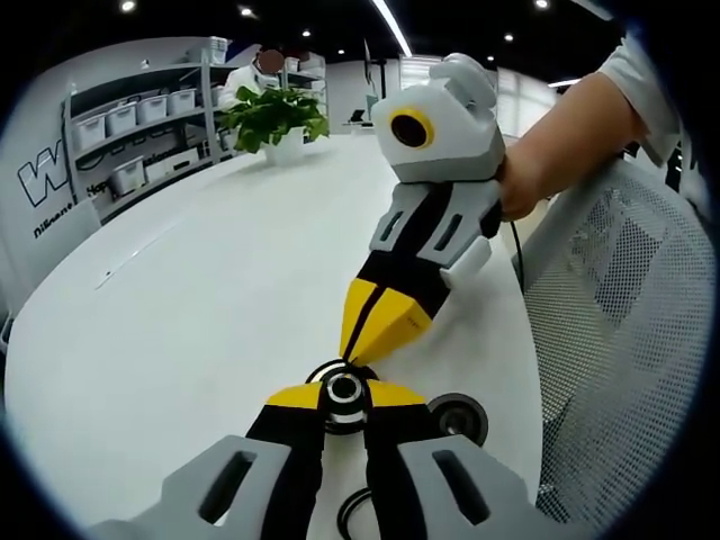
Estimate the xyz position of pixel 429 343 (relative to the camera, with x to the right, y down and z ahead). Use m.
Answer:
(0.056, 0.051, 0.167)

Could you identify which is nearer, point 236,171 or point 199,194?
point 199,194

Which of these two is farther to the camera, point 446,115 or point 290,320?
point 290,320

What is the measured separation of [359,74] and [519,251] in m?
5.68

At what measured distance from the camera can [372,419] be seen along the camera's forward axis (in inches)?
3.01

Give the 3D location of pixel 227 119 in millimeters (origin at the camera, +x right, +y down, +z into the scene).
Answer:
(-397, -486, 552)

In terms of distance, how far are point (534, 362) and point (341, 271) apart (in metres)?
0.20

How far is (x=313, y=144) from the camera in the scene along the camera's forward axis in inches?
44.48

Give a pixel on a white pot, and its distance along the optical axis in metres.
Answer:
(290, 144), 0.689 metres

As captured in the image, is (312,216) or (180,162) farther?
(180,162)

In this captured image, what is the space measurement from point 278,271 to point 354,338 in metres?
0.14

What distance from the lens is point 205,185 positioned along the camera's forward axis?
0.64m

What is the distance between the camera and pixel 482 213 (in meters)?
0.11

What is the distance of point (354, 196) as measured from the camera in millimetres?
418

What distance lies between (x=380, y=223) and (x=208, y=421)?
0.18m

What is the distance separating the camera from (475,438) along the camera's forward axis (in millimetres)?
92

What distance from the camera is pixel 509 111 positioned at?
331.5 centimetres

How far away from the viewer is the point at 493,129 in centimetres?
10.2
